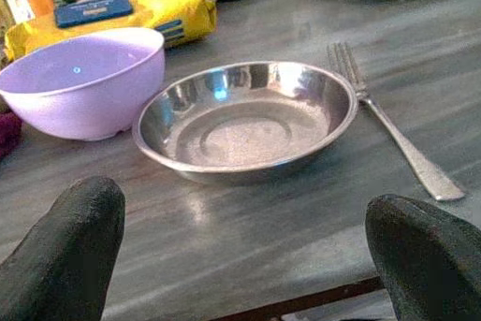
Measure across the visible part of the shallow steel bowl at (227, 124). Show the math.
Actual span: about 14.4 cm
Endpoints: (134, 135), (355, 110)
Apparent span = sqrt((355 - 134)^2 + (135 - 110)^2) = 222 px
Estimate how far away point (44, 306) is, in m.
0.059
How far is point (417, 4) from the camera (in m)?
0.463
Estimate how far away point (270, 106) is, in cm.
29.9
